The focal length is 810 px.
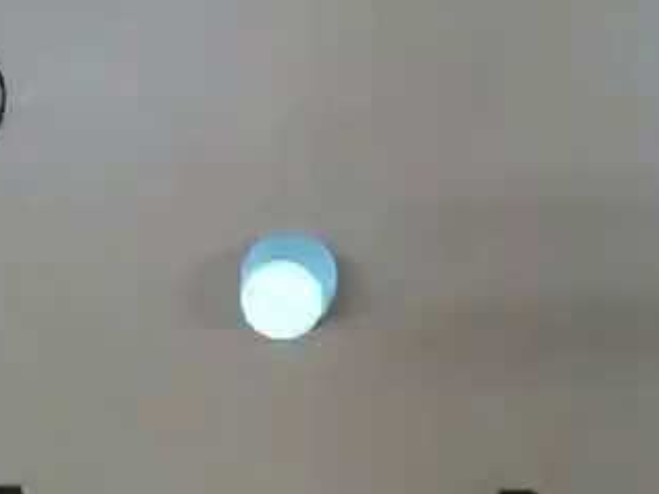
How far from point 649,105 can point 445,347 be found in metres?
0.243

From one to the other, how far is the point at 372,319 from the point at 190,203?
0.170m

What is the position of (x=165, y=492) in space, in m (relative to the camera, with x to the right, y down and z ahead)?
(-0.136, 0.205, 0.671)

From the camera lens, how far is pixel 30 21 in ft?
2.010

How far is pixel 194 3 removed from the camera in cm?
61.0

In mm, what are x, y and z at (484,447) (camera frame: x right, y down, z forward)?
(126, 162, 661)

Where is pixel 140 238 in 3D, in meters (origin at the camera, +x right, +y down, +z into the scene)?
(-0.150, -0.007, 0.638)

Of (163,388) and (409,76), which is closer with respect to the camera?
(409,76)

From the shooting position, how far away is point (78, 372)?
655mm

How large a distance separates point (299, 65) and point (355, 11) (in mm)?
58

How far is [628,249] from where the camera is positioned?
2.083 ft

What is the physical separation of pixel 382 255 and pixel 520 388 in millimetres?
155

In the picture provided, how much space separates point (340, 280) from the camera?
64.2 centimetres

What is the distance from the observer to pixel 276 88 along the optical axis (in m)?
0.619

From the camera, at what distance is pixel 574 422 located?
0.657 m

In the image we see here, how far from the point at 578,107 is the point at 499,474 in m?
0.300

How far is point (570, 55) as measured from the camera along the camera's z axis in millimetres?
613

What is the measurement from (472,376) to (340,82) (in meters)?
0.255

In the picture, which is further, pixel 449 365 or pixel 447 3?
pixel 449 365

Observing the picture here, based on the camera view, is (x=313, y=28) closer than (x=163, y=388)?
Yes

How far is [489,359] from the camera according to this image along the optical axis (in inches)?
25.59
